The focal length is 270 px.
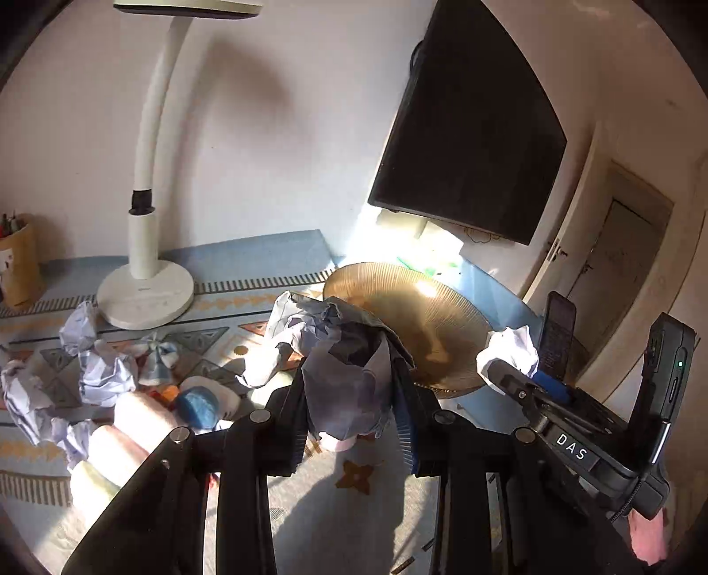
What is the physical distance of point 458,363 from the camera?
0.381m

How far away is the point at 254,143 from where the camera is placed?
37.2 cm

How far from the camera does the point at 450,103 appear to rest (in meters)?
0.389

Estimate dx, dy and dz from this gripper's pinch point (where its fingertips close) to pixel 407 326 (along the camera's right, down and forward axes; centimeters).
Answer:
(9.5, 1.8, 32.2)

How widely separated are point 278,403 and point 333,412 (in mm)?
22

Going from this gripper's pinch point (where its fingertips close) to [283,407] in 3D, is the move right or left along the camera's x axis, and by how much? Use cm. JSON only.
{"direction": "left", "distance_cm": 2.2}

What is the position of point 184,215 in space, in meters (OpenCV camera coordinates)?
(-0.275, -0.132, 0.375)

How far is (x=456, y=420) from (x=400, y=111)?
455 mm

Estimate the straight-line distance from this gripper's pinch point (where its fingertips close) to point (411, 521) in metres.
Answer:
0.196

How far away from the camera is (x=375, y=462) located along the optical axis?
23.7cm

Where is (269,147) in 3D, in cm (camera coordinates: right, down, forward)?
(-13.6, -24.5, 39.0)

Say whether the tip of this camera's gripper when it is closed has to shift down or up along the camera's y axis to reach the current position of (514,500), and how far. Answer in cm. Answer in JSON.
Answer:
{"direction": "down", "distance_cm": 1.8}

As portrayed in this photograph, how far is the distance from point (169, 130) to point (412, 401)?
44.6 cm

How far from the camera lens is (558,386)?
141 mm

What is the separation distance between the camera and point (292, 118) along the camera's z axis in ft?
1.236

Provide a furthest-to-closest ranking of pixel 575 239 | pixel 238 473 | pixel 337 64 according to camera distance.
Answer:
pixel 575 239, pixel 337 64, pixel 238 473

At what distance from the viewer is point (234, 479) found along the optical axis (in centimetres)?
5.1

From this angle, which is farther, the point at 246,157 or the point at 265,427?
the point at 246,157

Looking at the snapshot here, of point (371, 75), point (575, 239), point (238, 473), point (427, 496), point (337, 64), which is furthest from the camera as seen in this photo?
point (575, 239)

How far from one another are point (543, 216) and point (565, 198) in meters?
0.438

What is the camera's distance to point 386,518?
0.609ft

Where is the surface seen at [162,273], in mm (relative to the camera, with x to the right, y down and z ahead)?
(-288, -34, 342)

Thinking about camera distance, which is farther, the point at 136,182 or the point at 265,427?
the point at 136,182

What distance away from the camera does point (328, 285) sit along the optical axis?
1.186 ft

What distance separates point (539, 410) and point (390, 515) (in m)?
0.166

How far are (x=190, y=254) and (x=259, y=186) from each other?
0.168 metres

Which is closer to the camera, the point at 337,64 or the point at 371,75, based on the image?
the point at 337,64
